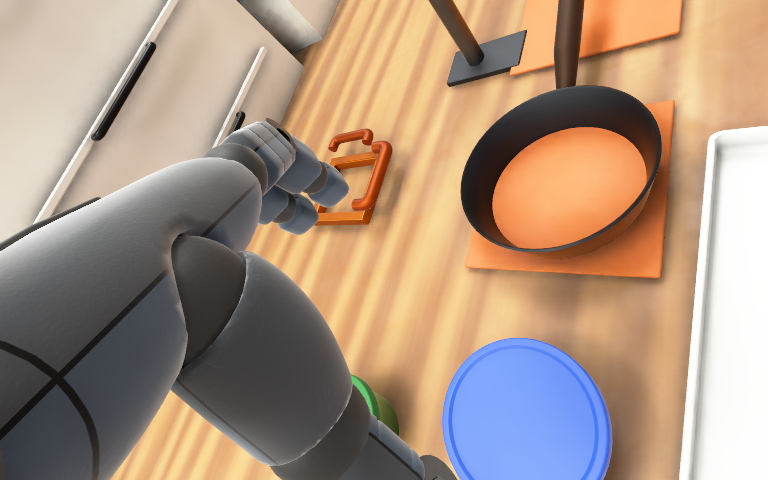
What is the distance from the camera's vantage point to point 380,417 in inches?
13.11

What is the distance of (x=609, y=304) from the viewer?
30.2 cm

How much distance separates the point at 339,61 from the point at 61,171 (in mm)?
430

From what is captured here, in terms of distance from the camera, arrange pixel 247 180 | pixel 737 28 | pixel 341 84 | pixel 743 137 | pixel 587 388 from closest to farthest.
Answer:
pixel 247 180
pixel 587 388
pixel 743 137
pixel 737 28
pixel 341 84

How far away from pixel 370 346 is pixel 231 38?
0.542 meters

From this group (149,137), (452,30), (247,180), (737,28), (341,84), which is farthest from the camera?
(341,84)

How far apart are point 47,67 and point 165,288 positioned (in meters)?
0.598

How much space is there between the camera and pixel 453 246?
405 mm

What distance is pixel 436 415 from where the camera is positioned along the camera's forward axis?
13.49 inches

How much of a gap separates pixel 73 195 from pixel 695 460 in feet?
2.095

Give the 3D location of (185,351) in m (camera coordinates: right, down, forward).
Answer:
(-0.030, 0.017, 0.064)

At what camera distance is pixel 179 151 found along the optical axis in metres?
0.608

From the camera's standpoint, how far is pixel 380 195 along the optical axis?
19.71 inches

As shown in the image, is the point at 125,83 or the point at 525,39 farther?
the point at 125,83

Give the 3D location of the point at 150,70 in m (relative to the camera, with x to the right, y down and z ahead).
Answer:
(-0.318, -0.231, 0.578)

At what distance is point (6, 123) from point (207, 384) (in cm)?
57.4

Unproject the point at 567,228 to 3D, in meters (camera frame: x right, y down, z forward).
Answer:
(0.146, -0.009, 0.338)

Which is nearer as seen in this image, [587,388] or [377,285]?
[587,388]

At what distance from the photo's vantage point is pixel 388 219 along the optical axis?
47.5 cm

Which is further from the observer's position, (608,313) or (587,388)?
(608,313)

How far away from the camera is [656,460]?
0.820ft

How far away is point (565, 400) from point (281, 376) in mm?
221

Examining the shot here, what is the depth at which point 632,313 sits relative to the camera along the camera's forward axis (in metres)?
0.290
